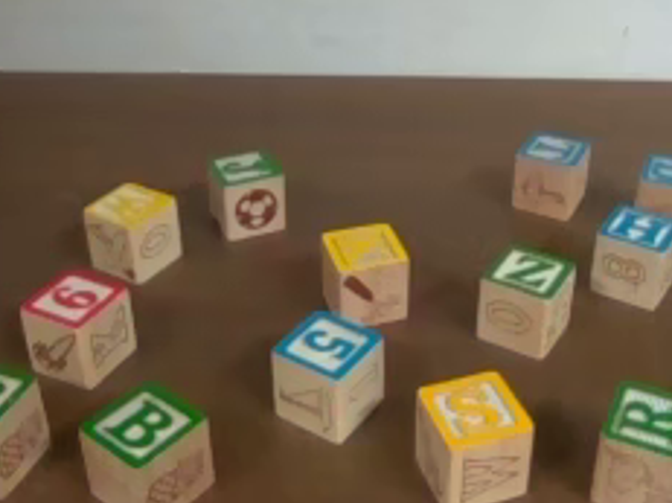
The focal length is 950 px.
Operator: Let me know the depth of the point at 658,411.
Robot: Around 31.0 centimetres
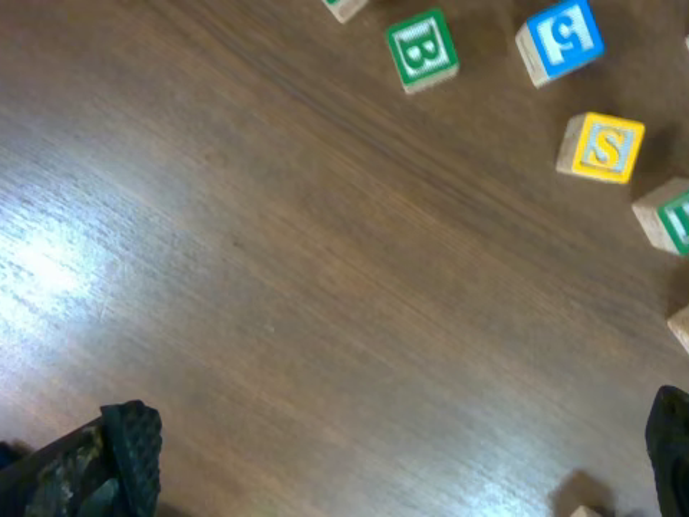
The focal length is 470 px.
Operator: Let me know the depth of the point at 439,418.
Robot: Around 30.3 centimetres
